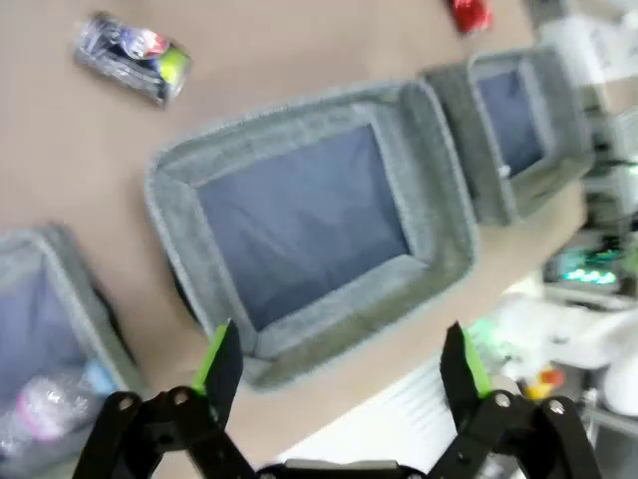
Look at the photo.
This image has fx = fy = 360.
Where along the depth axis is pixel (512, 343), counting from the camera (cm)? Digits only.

67.0

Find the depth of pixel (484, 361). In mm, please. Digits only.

711

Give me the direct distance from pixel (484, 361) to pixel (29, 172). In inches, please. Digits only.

33.3

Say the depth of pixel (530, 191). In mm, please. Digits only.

503

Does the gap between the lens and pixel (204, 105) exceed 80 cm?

no

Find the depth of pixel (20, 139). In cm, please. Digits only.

24.8

